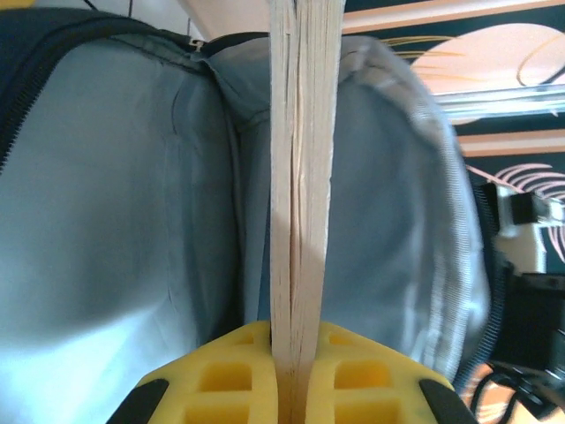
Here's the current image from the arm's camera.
Input: Between the book at (300, 177) and pixel (456, 92), which is at greater depth? Tell me briefly.
Output: Pixel (456, 92).
Input: Between pixel (480, 152) and pixel (525, 232), which is at greater depth? Tell me briefly.
Output: Pixel (480, 152).
Input: Between pixel (538, 94) and pixel (240, 384), which is at greater depth? Tell me briefly.
Output: Pixel (538, 94).
Input: Between pixel (507, 302) and pixel (528, 28), which is at greater depth? Tell me briefly.
Output: Pixel (528, 28).
